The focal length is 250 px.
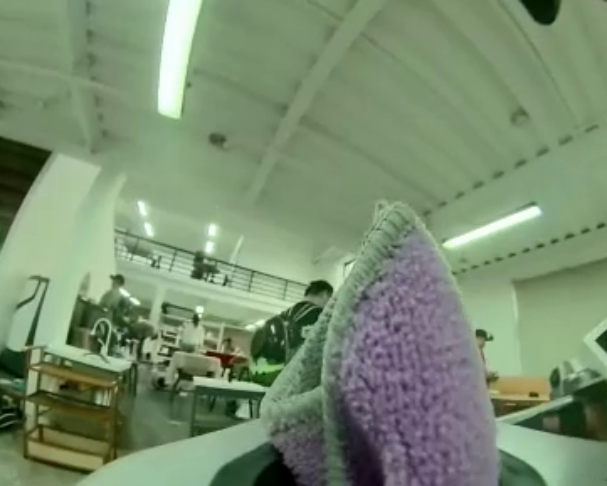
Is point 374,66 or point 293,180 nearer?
point 374,66

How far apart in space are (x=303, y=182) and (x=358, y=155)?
0.77m

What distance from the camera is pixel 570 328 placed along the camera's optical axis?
232.8 cm

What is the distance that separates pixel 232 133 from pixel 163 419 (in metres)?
2.91

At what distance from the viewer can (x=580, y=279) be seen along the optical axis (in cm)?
240.3

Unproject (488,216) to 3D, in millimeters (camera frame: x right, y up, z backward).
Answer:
(2287, 409, -2681)

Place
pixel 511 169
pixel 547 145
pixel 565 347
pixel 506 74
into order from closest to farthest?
1. pixel 506 74
2. pixel 547 145
3. pixel 511 169
4. pixel 565 347

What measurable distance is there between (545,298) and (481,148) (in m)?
3.00

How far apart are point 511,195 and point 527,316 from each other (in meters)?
2.36

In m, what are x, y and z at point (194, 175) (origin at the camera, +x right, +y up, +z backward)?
(-1.283, 0.791, -2.989)

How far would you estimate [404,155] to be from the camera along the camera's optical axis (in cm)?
227.3

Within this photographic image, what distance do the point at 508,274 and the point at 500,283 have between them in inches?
8.69

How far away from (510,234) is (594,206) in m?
1.23

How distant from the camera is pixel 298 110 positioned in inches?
76.35

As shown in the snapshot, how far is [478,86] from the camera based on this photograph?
145.9 cm

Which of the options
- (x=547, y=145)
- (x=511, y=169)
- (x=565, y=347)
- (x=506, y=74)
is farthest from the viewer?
(x=565, y=347)

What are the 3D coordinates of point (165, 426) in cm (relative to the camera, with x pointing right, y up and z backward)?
(-143.3, -169.0, -204.7)

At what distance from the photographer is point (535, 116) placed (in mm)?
1442

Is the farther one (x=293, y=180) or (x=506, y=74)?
(x=293, y=180)

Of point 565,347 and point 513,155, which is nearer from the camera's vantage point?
point 513,155

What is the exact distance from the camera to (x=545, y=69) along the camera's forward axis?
111.8cm

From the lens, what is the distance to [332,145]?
2.38 meters

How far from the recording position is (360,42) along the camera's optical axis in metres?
1.49
